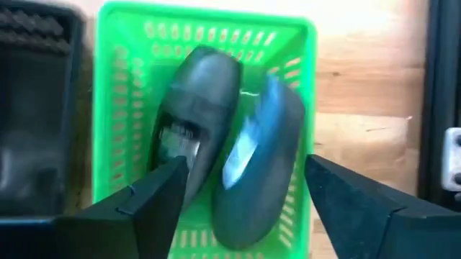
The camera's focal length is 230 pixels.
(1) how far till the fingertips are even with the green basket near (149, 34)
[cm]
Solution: About 4.8cm
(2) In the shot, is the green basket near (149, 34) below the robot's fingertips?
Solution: No
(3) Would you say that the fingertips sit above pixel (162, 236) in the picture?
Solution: Yes
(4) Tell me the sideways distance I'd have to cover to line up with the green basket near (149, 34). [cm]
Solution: 5.7cm to the left
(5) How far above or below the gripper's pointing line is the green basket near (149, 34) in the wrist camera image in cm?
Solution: 6.0cm up
